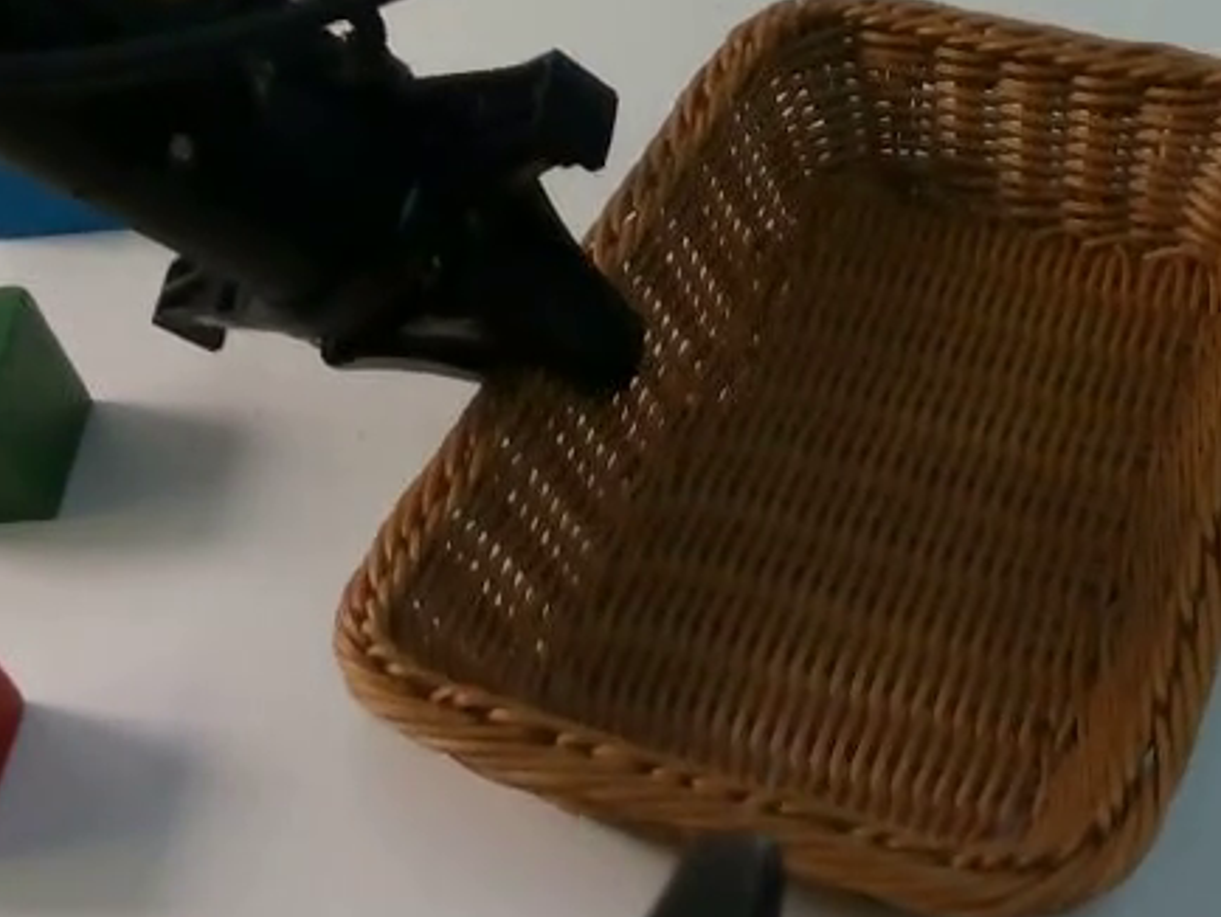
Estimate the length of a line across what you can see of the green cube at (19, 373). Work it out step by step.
Physical size ≈ 6.8 cm
Opposite edges: (19, 288), (19, 518)
Apparent size = 518 - 288 = 230 px
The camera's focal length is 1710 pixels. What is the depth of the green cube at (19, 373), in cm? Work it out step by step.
Depth = focal length * physical size / apparent size = 1710 * 6.8 / 230 = 50.6 cm
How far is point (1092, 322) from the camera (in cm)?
54.3
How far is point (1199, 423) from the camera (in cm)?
48.3
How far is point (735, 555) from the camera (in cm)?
48.6
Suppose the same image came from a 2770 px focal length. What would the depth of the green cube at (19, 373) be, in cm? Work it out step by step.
Depth = focal length * physical size / apparent size = 2770 * 6.8 / 230 = 81.9 cm
